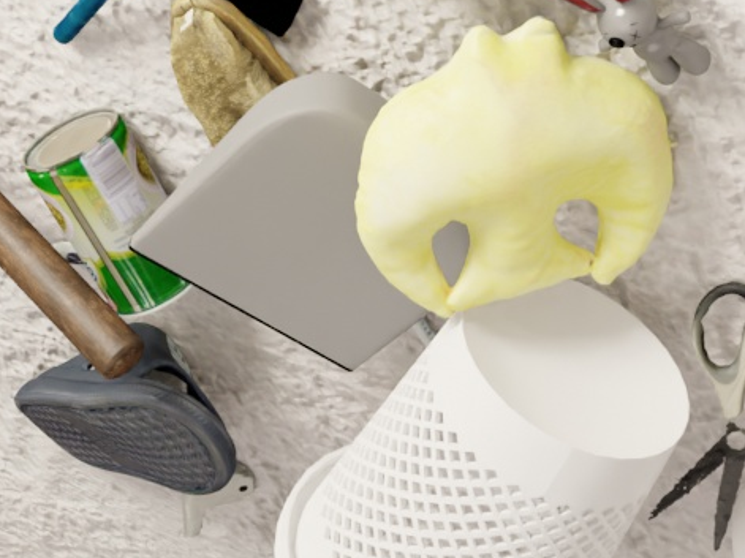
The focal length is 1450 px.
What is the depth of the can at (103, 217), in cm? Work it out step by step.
Endpoints: (65, 120), (161, 306)
Actual size ≈ 13.1 cm
Apparent size = √((161 − 65)² + (306 − 120)²) = 209 px
Distance = focal length × actual size / apparent size = 1450 × 13.1 / 209 = 90.9 cm
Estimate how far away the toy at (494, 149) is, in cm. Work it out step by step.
Endpoints: (357, 167), (674, 167)
Actual size ≈ 15.9 cm
Apparent size = 674 − 357 = 317 px
Distance = focal length × actual size / apparent size = 1450 × 15.9 / 317 = 72.7 cm
